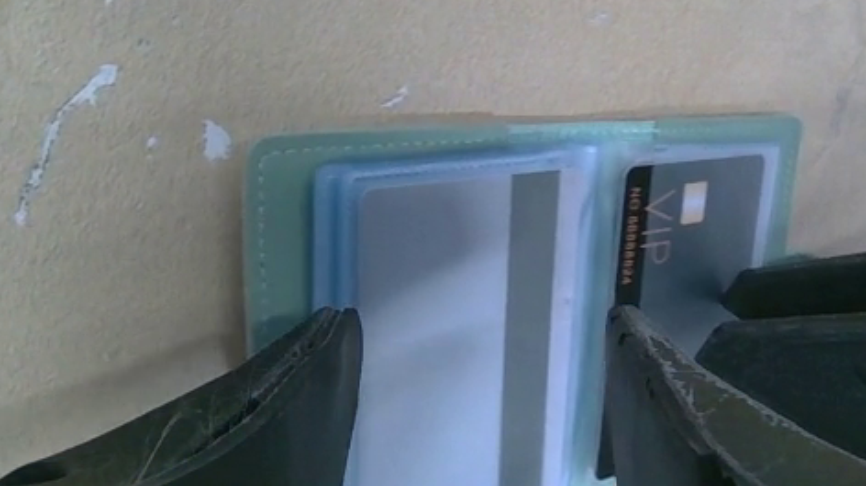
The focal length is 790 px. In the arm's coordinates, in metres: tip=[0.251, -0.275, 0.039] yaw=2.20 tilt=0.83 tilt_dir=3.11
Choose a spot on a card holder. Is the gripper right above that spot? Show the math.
Card holder: pixel (459, 230)
Going straight down, the gripper lands at: (428, 294)
Error right in the image: about 0.008 m
Error up in the image: about 0.013 m
Image right, in the arm's axes = (cos(yaw), sin(yaw)) = (cos(2.20), sin(2.20)) = (-0.589, 0.808)
Image up, in the arm's axes = (-sin(yaw), cos(yaw)) = (-0.808, -0.589)
Move = error right * image right + error up * image up = 0.008 * (-0.589, 0.808) + 0.013 * (-0.808, -0.589) = (-0.015, -0.001) m
New position = tip + move = (0.251, -0.275) + (-0.015, -0.001) = (0.236, -0.276) m
Distance to move = sqrt((-0.015)^2 + (-0.001)^2) = 0.015 m
Lined up (within 0.02 m)? 0.015 < 0.02, so yes
